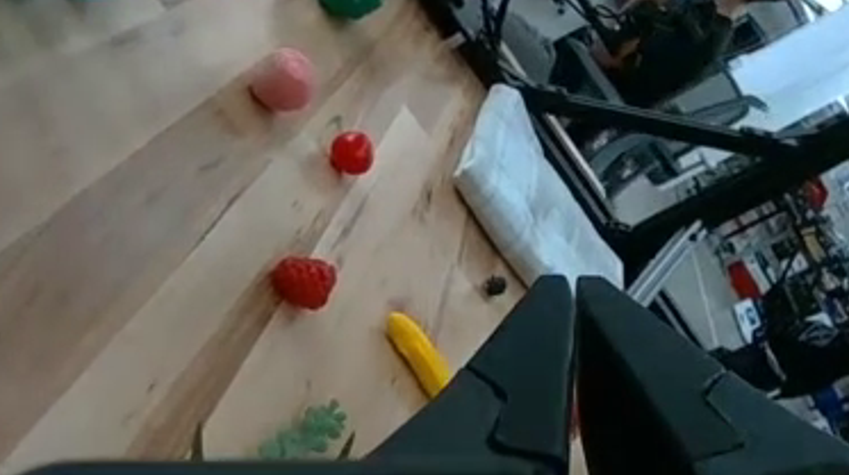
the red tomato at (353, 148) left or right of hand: Left
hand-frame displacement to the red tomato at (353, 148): Left 10.6 cm, down 7.0 cm and forward 31.2 cm
